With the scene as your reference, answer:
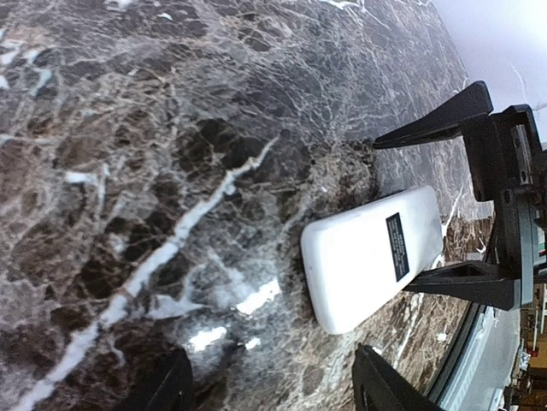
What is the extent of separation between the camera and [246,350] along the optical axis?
0.365ft

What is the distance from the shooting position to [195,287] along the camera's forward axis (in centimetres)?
10.3

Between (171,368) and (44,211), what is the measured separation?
64 millimetres

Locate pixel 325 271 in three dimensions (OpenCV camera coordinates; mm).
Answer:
(25, 28, 121)

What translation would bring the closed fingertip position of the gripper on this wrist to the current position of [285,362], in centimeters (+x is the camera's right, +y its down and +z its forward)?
(0.6, 1.7, 2.9)

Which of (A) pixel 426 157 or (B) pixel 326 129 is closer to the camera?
(B) pixel 326 129

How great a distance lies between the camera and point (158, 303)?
9.4 centimetres

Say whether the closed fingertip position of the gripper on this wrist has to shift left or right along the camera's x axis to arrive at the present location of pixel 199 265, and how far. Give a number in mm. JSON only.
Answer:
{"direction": "left", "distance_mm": 27}

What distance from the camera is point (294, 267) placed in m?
0.131

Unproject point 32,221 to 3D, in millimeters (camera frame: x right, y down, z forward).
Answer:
(-75, 5, 73)

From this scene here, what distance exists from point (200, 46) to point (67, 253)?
101 millimetres

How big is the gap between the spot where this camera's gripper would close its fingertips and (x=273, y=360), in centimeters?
2.9

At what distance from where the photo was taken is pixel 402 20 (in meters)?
0.273

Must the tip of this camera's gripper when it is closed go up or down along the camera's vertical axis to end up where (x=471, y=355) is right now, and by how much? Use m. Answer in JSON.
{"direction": "down", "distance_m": 0.131}

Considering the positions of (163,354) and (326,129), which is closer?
(163,354)

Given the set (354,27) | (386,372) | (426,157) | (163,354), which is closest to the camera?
(386,372)

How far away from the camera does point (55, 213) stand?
0.256ft

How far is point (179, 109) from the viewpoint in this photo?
10.8 centimetres

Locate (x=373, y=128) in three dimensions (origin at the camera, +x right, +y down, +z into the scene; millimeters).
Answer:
(73, -53, 186)

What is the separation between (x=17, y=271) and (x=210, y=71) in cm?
10.9

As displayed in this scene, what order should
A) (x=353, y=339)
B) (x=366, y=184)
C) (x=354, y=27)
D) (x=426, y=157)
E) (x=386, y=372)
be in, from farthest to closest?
(x=426, y=157) → (x=354, y=27) → (x=366, y=184) → (x=353, y=339) → (x=386, y=372)

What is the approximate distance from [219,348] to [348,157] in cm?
12.2

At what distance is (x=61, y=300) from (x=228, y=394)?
74 mm

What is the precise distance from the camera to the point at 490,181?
0.160m

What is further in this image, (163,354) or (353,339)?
(353,339)

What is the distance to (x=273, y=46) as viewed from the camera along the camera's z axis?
142mm

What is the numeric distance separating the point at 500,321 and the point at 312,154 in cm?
52.1
